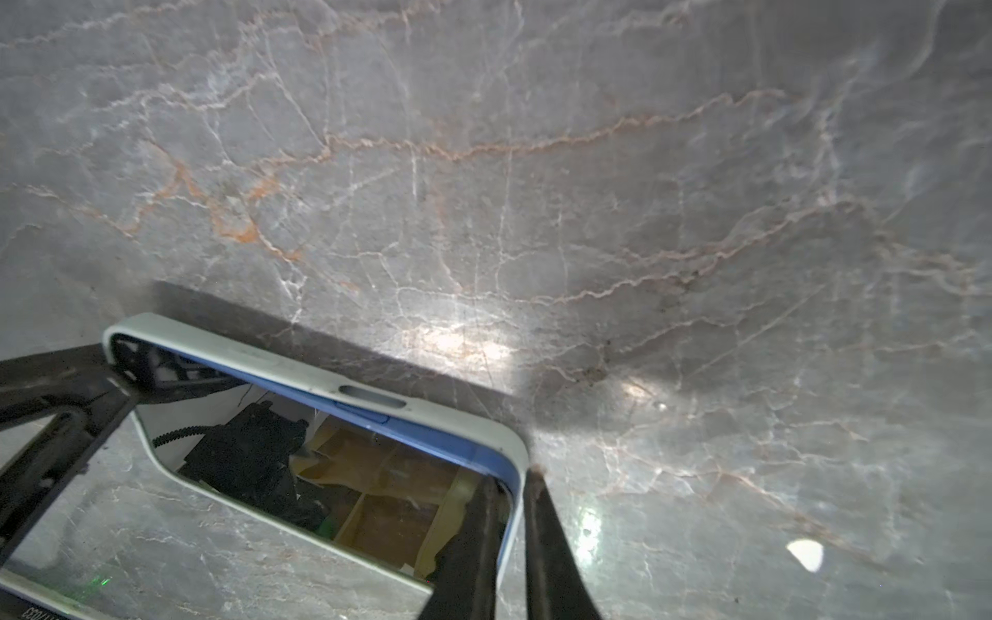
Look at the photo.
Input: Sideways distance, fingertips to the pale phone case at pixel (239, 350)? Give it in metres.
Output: left: 0.087
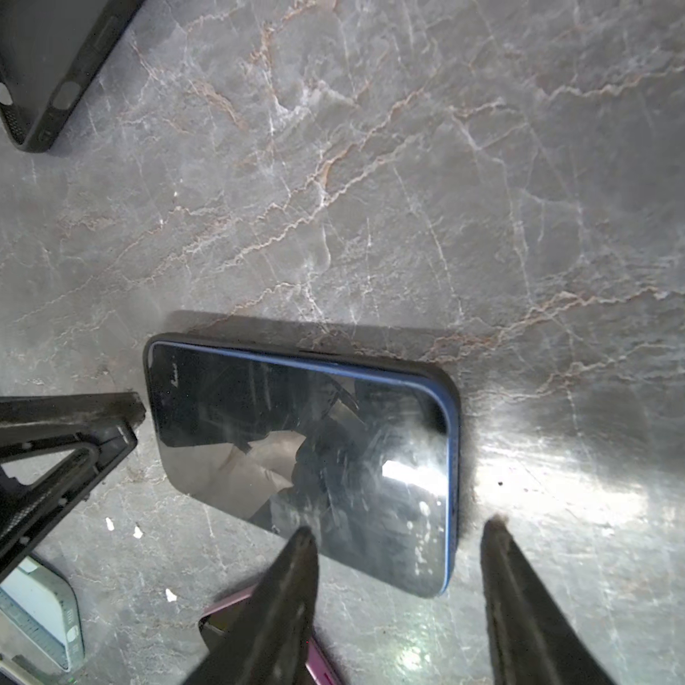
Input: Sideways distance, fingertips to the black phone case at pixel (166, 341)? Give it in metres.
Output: left: 0.101
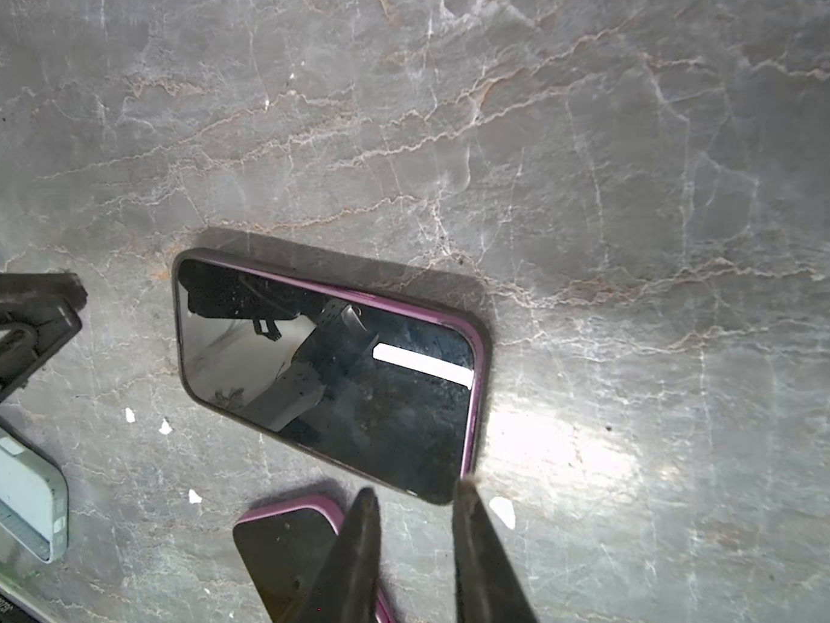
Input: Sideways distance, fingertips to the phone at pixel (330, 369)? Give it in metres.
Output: left: 0.032
